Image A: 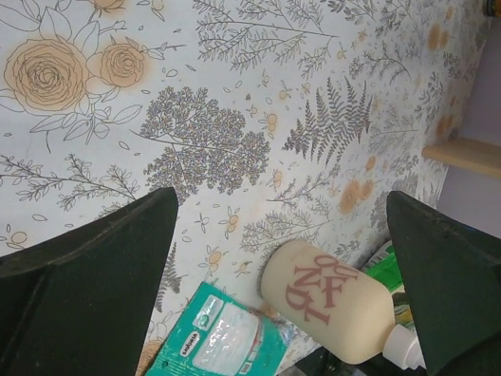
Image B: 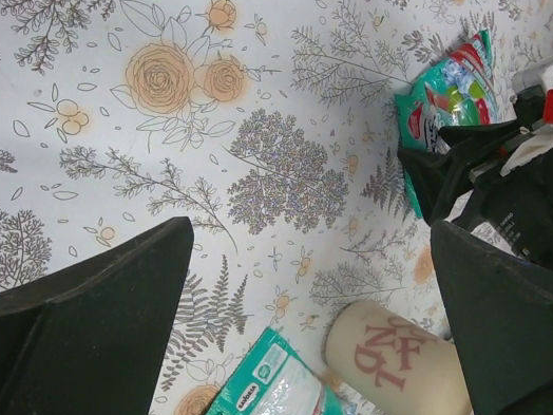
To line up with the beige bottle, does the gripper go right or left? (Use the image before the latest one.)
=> right
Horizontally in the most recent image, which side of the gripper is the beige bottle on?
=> right
